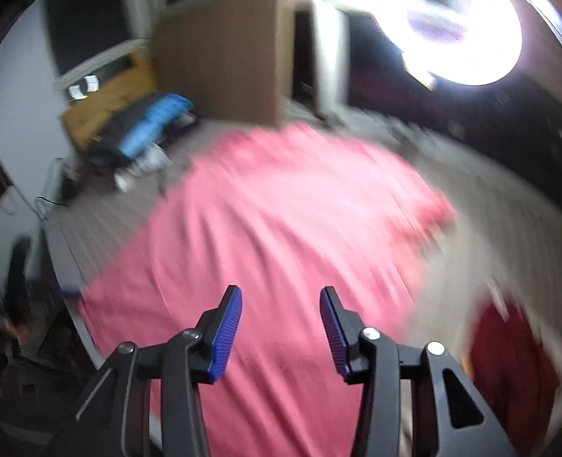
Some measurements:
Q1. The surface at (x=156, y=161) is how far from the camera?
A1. roughly 18.4 inches

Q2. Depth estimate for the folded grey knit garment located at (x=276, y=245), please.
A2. I don't see any folded grey knit garment in this image.

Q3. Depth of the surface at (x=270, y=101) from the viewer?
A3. roughly 18.6 inches

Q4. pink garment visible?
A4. yes

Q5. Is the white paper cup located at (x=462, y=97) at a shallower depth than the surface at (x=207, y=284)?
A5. I don't see any white paper cup in this image.

